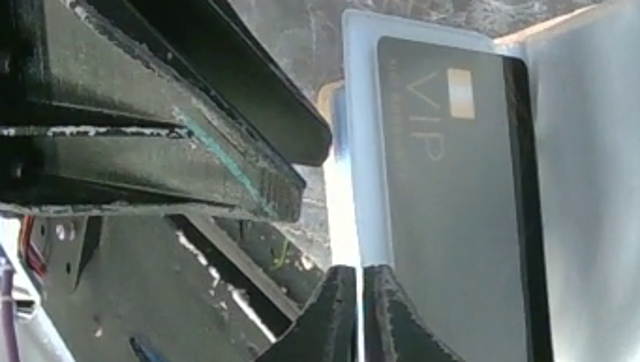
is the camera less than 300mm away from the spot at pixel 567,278 Yes
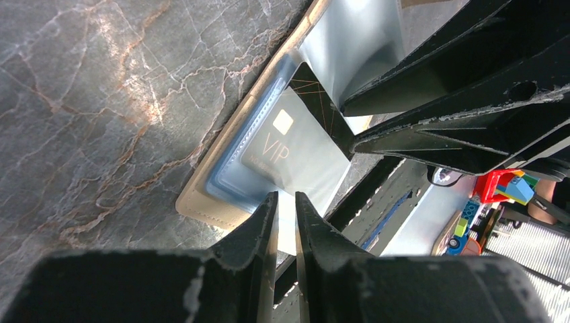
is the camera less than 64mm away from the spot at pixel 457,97 No
